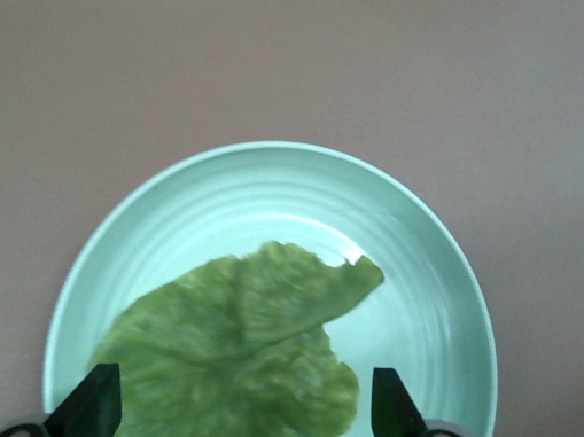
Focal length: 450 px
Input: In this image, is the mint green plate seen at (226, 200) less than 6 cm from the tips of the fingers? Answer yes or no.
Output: no
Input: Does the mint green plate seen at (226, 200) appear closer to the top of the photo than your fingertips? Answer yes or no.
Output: yes
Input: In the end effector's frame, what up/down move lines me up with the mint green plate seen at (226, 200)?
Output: 6.8 cm up
